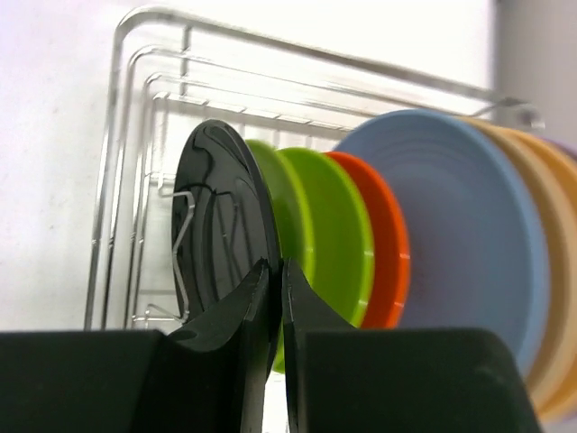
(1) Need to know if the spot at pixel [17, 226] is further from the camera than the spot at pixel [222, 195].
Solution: yes
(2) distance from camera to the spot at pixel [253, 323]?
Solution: roughly 8.2 cm
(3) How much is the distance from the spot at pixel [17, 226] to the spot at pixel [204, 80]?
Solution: roughly 18.3 cm
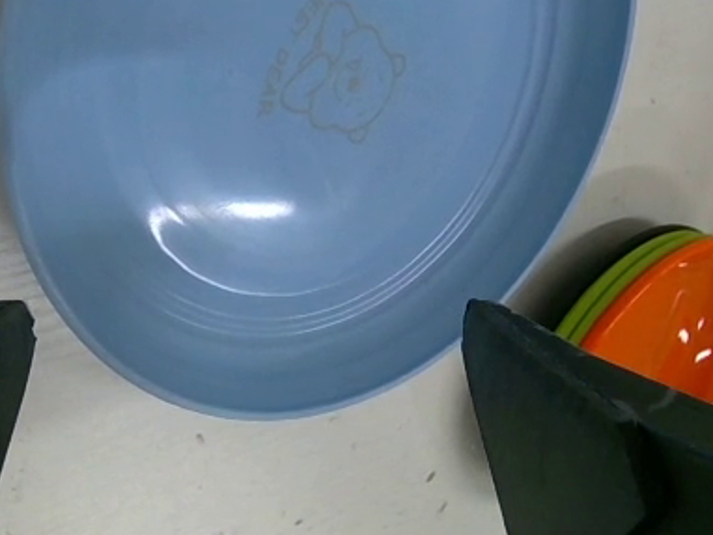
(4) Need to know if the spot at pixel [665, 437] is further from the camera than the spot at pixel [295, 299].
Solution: no
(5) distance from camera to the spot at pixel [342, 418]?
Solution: roughly 28.2 cm
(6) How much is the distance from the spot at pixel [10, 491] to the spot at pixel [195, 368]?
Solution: roughly 6.7 cm
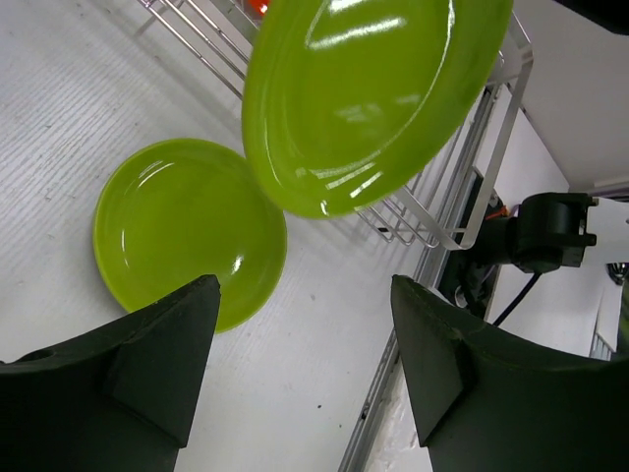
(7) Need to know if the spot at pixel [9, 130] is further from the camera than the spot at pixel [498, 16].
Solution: yes
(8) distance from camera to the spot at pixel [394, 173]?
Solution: roughly 22.6 cm
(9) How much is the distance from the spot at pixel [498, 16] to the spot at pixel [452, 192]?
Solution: roughly 35.5 cm
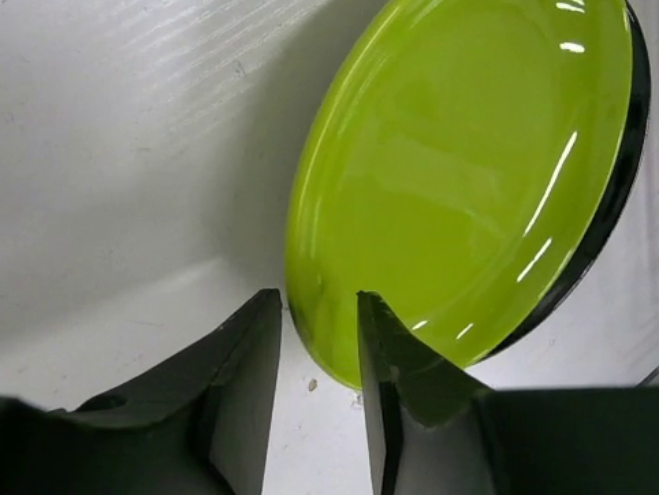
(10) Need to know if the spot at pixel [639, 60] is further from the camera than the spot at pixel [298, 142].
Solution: yes
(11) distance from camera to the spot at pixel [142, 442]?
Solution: roughly 4.9 cm
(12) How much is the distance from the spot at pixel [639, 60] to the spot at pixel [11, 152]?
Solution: roughly 21.3 cm
